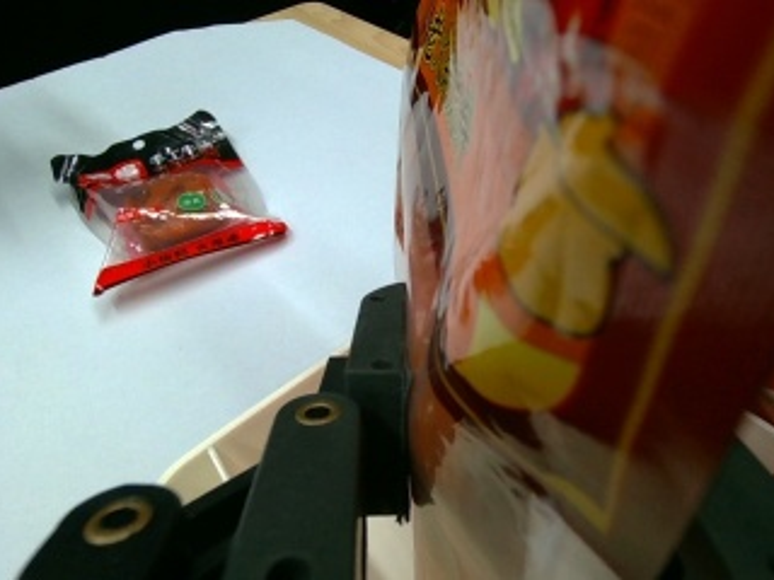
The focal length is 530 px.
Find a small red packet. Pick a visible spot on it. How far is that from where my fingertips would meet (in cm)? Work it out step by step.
Where the fingertips would meet: pixel (461, 320), depth ≈ 11.2 cm
Small red packet: pixel (165, 192), depth ≈ 32.8 cm
Forward = object depth - fingertip depth = 32.8 - 11.2 = 21.6 cm
Right of the fingertips ≈ -16.8 cm
Down from the fingertips ≈ -6.8 cm
Straight-line distance = √(forward² + right² + down²) = √(21.6² + (-16.8)² + (-6.8)²) = 28.2 cm
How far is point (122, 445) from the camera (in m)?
0.236
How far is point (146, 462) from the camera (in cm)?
23.1
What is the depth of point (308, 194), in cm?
35.5
